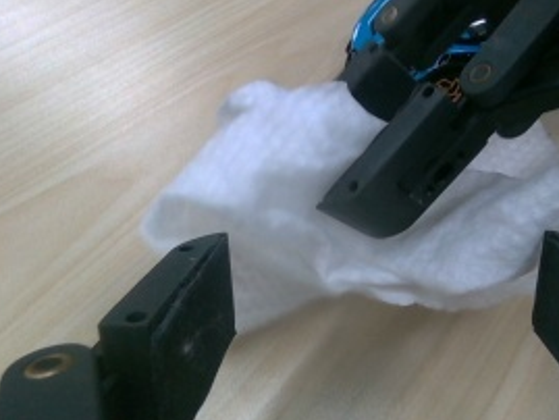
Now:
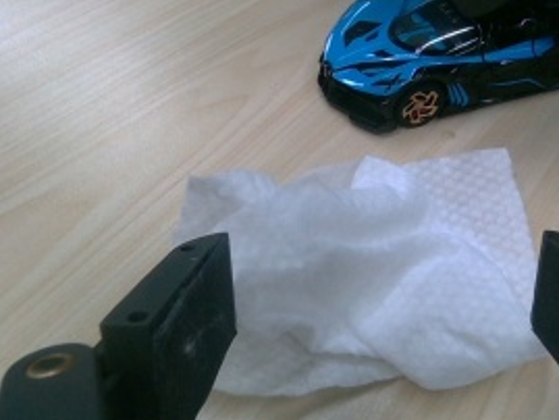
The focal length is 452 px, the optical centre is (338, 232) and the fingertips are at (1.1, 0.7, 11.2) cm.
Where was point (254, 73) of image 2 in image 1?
[284, 60]
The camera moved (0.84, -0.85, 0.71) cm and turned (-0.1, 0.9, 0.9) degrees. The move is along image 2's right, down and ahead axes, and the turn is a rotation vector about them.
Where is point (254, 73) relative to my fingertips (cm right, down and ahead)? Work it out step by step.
Same point in image 1: (284, 60)
Lens distortion: small
With the camera's turn undone = (284, 60) rotated by (0.1, -0.9, -0.9) degrees = (274, 60)
Disparity in x = 274 - 254 = 20 px
Pixels from centre = 274 - 338 = -64 px
Depth = (focal length * move right - pixels from centre * move ahead) / disparity = (452 * 0.84 - (-64) * 0.71) / 20 = (379.68 - (-45.44)) / 20 = 425.12 / 20 = 21.3 cm
Right of the camera = (x - centre x) * depth / focal length = (254 - 338) * 21.3 / 452 = -4.0 cm
Down from the camera = (y - centre y) * depth / focal length = (73 - 232) * 21.3 / 452 = -7.5 cm
From the fingertips = (right, down, depth) - fingertips = (-4.0, -7.5, 21.3) - (1.1, 0.7, 11.2) = (-5.1, -8.2, 10.1) cm
Between the fingers? no
